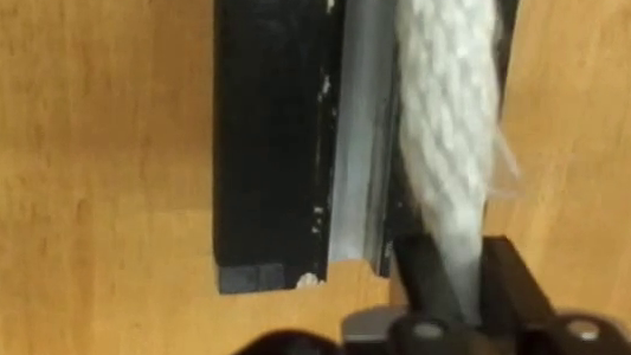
From the viewpoint of this photo, the long black rail at (275, 12) is 18.6 centimeters away.
Seen from the camera, pixel (140, 312) lies at a depth of 27.4 centimeters.
In this image, the depth of pixel (445, 214) is roughly 15.3 centimeters.
